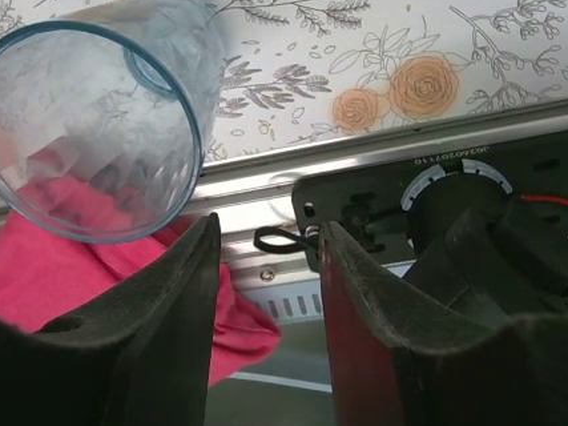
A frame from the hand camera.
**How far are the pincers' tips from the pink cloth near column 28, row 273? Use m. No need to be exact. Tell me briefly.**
Around 0.23 metres to the pink cloth.

